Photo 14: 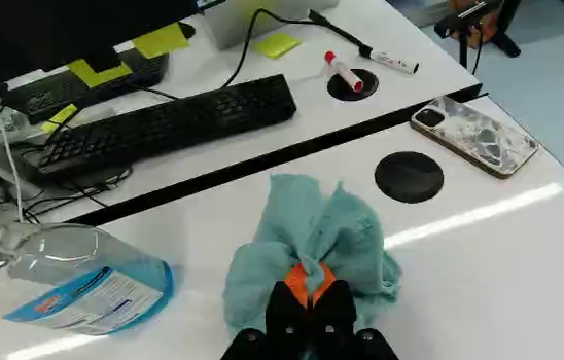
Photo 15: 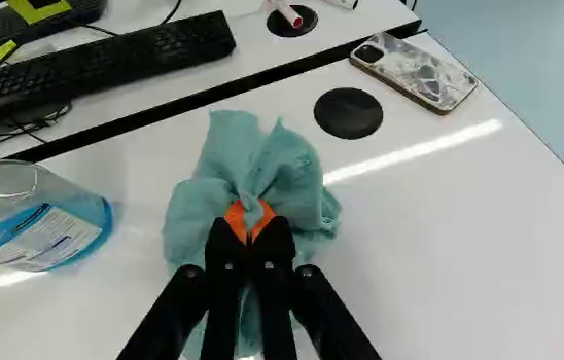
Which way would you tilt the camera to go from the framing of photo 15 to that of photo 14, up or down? Up
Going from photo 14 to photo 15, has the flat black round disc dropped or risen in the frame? Risen
